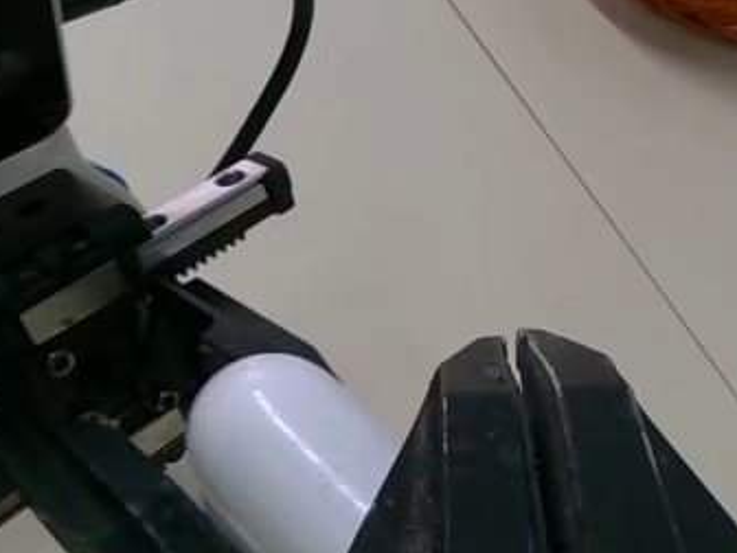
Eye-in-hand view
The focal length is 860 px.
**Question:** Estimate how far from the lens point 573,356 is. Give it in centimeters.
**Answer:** It's 8.4 centimeters away.

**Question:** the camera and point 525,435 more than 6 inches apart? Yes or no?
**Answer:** No

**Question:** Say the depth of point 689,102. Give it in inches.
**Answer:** About 19.1 inches.

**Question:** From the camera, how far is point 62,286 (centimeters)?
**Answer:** That's 17.1 centimeters.

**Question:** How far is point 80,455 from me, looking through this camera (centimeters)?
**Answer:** It's 15.2 centimeters away.

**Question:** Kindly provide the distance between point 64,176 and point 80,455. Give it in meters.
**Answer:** It comes to 0.060 meters.

